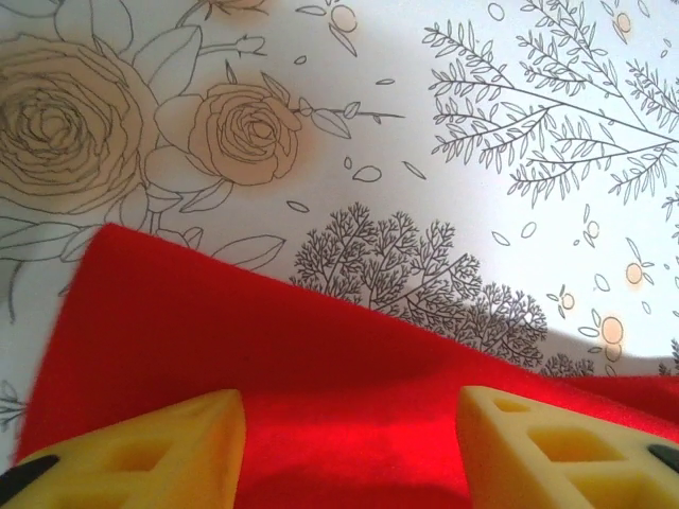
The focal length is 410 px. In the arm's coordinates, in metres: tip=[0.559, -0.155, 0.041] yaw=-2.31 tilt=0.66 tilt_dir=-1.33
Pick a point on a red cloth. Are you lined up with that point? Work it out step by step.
Red cloth: pixel (350, 389)
Spot straight below the gripper: (334, 396)
Offset right in the image ≈ 0.004 m
Offset up in the image ≈ 0.001 m
Image right, in the arm's axes = (cos(yaw), sin(yaw)) = (cos(-2.31), sin(-2.31)) = (-0.674, -0.739)
Image up, in the arm's axes = (-sin(yaw), cos(yaw)) = (0.739, -0.674)
Move = offset right × image right + offset up × image up = 0.004 × (-0.674, -0.739) + 0.001 × (0.739, -0.674) = (-0.002, -0.004) m
Target = tip + move = (0.559, -0.155) + (-0.002, -0.004) = (0.557, -0.159) m
Length of the move = √((-0.002)² + (-0.004)²) = 0.004 m
Lined up (within 0.02 m)? 0.004 < 0.02, so yes
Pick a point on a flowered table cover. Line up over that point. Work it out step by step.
Flowered table cover: pixel (449, 167)
Spot straight below the gripper: (334, 396)
Offset right in the image ≈ 0.040 m
Offset up in the image ≈ 0.063 m
Image right, in the arm's axes = (cos(yaw), sin(yaw)) = (cos(-2.31), sin(-2.31)) = (-0.674, -0.739)
Image up, in the arm's axes = (-sin(yaw), cos(yaw)) = (0.739, -0.674)
Move = offset right × image right + offset up × image up = 0.040 × (-0.674, -0.739) + 0.063 × (0.739, -0.674) = (0.020, -0.072) m
Target = tip + move = (0.559, -0.155) + (0.020, -0.072) = (0.579, -0.227) m
Length of the move = √(0.020² + (-0.072)²) = 0.075 m
Already lined up (within 0.02 m)? 0.075 ≥ 0.02, so no
